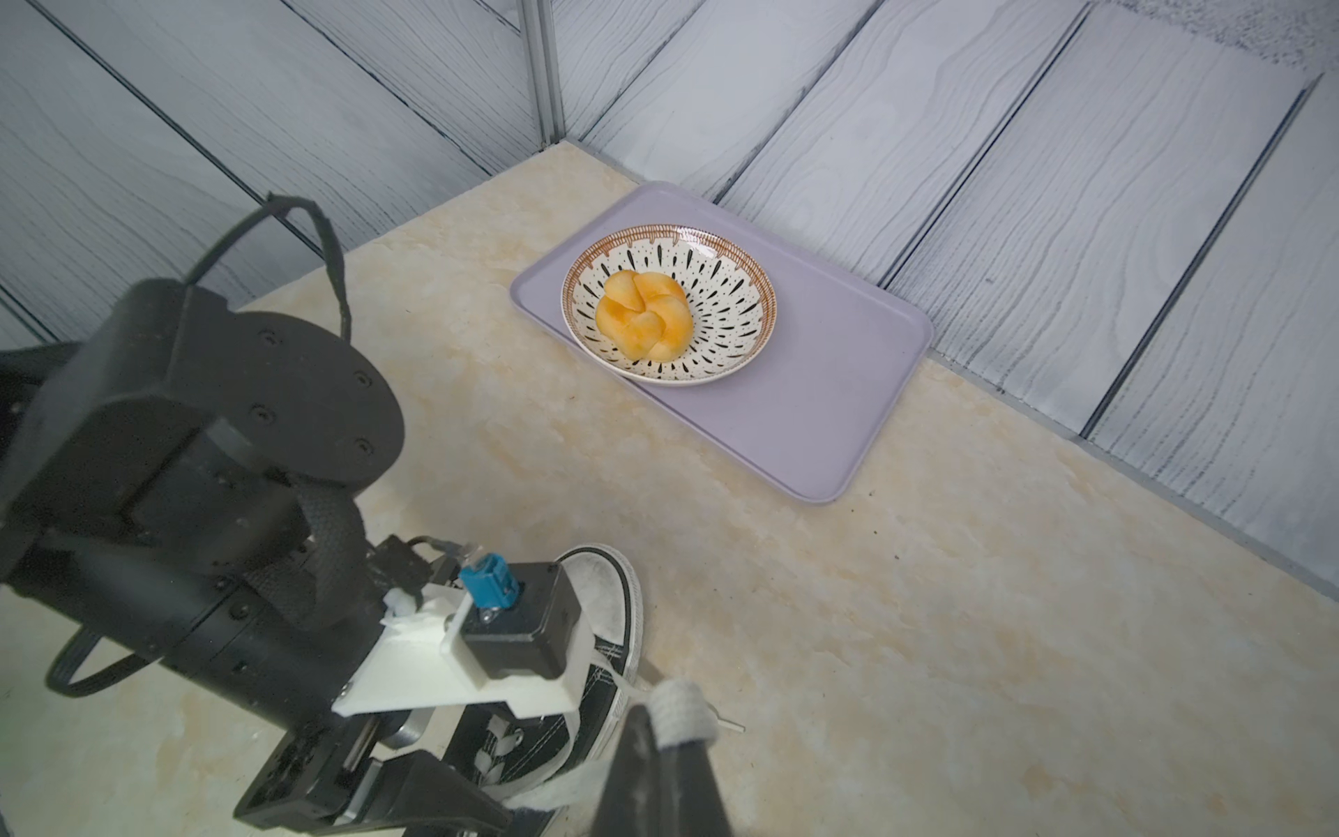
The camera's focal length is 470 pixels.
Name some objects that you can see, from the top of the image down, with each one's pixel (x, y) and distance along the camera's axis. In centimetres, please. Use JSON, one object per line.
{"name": "patterned ceramic bowl", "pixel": [731, 300], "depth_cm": 47.4}
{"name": "yellow bread bun", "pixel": [648, 316], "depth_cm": 41.7}
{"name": "purple tray", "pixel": [804, 413], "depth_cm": 42.2}

